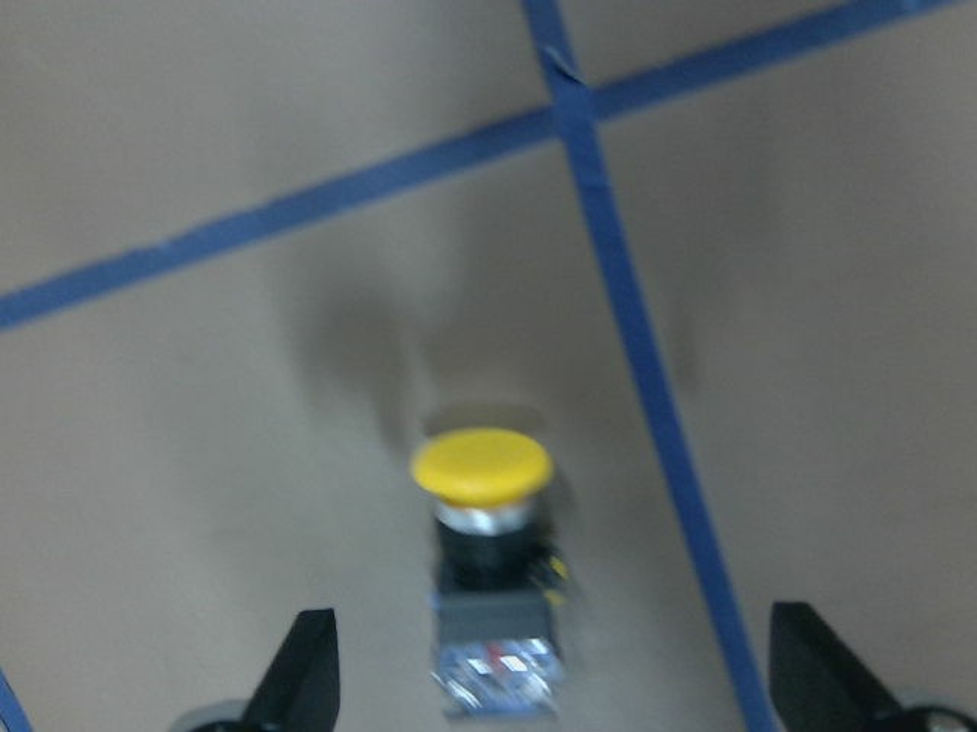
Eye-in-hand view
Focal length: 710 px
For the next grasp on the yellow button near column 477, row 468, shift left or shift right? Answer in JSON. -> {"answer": "left"}
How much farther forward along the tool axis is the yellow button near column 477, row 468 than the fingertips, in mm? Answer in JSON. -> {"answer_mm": 40}
